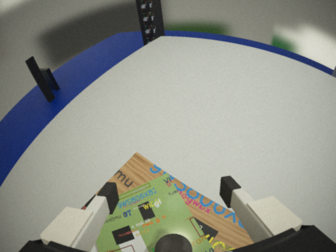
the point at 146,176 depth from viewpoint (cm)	22.3
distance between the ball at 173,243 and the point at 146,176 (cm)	11.8
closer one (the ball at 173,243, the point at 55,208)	ball at 173,243
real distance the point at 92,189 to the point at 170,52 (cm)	51.5
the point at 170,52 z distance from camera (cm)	53.6
